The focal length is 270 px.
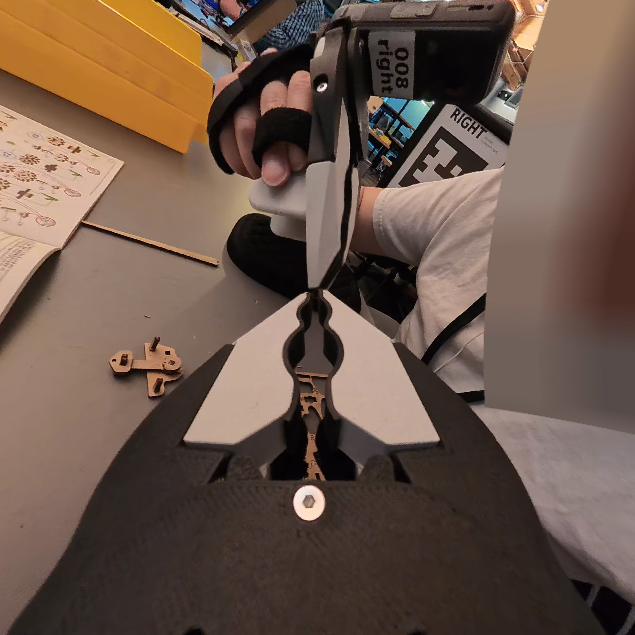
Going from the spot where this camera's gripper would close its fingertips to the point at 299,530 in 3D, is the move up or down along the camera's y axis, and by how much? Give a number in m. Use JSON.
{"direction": "down", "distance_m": 0.052}

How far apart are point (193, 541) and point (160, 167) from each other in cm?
38.4

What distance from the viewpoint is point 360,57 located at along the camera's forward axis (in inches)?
6.41

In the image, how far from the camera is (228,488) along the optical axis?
5.2 cm

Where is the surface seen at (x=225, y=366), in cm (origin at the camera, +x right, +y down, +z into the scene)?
(-3.0, 1.6, 8.6)

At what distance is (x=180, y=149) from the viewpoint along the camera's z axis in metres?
0.360

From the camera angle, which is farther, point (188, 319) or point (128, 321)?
point (188, 319)

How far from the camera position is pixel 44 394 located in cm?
13.5

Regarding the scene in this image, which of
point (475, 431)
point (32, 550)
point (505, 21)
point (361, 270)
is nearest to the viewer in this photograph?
point (475, 431)

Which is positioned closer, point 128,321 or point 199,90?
point 128,321

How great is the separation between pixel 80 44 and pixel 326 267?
0.357 meters

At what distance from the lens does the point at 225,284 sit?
0.256 meters

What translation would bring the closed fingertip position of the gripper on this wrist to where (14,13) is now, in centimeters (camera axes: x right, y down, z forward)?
(-27.0, -25.7, 8.5)

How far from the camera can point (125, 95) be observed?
30.1 cm

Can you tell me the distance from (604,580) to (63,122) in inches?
23.90

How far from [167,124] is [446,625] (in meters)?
0.459

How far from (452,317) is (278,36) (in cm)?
196.3

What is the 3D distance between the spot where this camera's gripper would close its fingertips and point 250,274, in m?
0.152

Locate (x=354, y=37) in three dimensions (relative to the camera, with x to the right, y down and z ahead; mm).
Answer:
(20, -156, 148)

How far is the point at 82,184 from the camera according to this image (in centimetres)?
23.1

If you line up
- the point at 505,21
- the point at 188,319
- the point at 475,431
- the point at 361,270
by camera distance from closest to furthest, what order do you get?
the point at 475,431, the point at 505,21, the point at 188,319, the point at 361,270

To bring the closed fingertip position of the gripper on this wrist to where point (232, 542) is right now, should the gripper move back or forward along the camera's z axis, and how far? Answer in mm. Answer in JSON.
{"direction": "back", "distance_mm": 107}

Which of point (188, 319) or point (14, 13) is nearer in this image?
point (188, 319)

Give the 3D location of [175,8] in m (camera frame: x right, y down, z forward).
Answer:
(-0.627, -1.366, 1.179)

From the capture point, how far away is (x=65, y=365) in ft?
0.482

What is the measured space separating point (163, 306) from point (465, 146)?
73.4cm

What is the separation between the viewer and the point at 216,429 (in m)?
0.068
